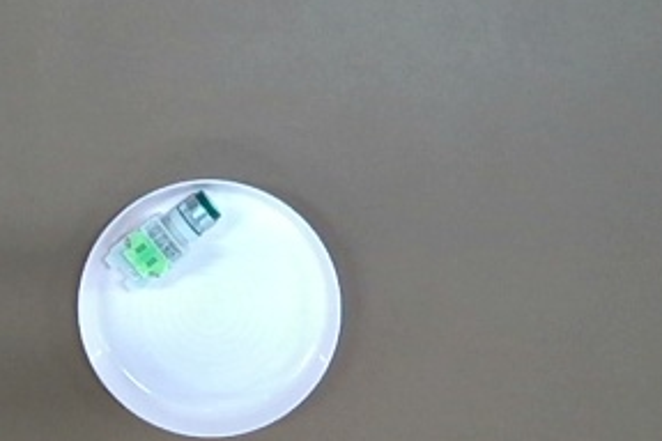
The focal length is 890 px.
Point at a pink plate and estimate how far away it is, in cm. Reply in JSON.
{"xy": [251, 359], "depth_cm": 64.2}
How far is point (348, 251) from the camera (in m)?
0.633
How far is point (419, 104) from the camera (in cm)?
61.6
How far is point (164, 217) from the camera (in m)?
0.608
